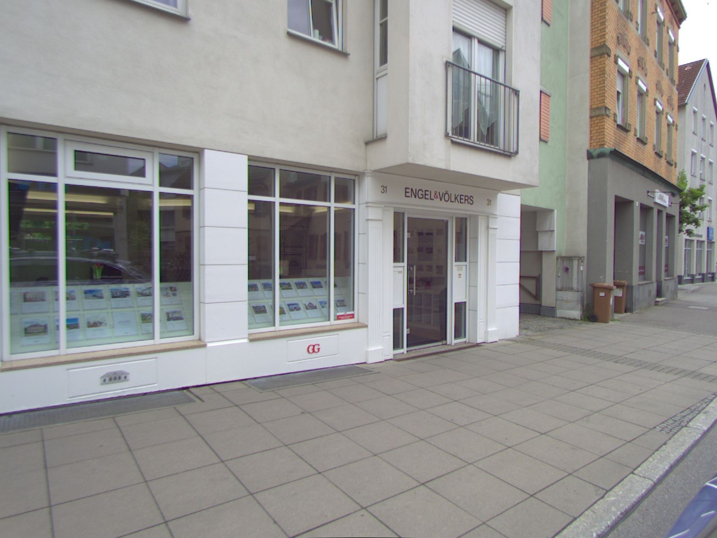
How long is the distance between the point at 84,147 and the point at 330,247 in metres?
3.01

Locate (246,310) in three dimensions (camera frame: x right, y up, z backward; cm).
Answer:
(-131, -47, -525)

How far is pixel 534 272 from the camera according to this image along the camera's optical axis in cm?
1216

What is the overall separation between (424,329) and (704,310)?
10.2 meters

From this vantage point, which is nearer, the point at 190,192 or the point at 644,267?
the point at 190,192

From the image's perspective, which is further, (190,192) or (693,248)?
(693,248)

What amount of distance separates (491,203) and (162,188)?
5448 millimetres

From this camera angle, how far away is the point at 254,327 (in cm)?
546

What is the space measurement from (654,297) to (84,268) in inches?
656

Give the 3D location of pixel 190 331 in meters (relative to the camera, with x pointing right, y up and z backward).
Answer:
(-1.92, -0.69, -5.11)

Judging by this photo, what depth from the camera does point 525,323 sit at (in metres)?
9.97

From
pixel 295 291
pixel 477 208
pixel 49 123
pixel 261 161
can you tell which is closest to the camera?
pixel 49 123

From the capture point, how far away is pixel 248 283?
6.02 metres

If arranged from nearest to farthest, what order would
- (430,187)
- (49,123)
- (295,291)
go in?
1. (49,123)
2. (295,291)
3. (430,187)

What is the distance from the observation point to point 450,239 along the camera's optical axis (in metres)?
9.39

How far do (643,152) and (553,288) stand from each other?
19.0 feet

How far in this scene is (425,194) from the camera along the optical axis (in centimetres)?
672

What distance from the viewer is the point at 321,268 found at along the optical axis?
35.0 feet

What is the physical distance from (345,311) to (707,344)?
6.77 meters

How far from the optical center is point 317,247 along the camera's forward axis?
12.8m

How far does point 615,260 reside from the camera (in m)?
11.3

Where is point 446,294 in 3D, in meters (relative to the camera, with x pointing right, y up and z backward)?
(1.57, -0.43, -7.96)

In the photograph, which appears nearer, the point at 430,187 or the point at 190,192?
the point at 190,192
